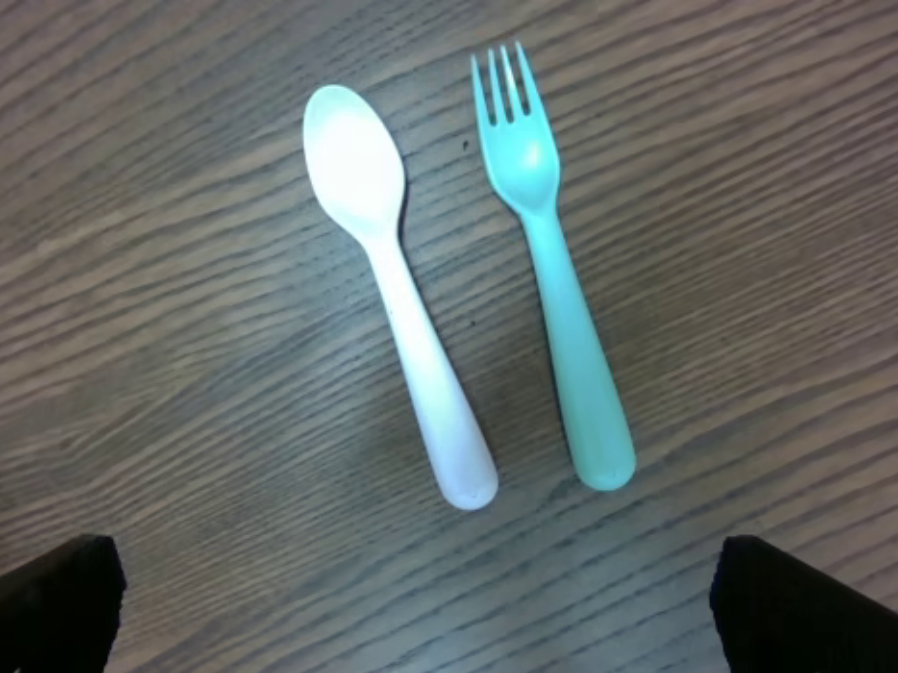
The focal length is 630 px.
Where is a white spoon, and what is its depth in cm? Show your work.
Position in the image: (356, 166)
Edge pixels: (322, 87), (488, 501)
Apparent span = sqrt((488 - 322)^2 + (501 - 87)^2) = 446 px
Physical span ≈ 15.9 cm
Depth = focal length * physical span / apparent span = 630 * 15.9 / 446 = 22.5 cm
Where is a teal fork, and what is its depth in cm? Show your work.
Position in the image: (518, 137)
Edge pixels: (490, 50), (615, 488)
Apparent span = sqrt((615 - 490)^2 + (488 - 50)^2) = 455 px
Physical span ≈ 16.4 cm
Depth = focal length * physical span / apparent span = 630 * 16.4 / 455 = 22.7 cm
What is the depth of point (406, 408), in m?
0.236
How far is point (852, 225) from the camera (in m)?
0.217
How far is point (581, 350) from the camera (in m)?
0.221
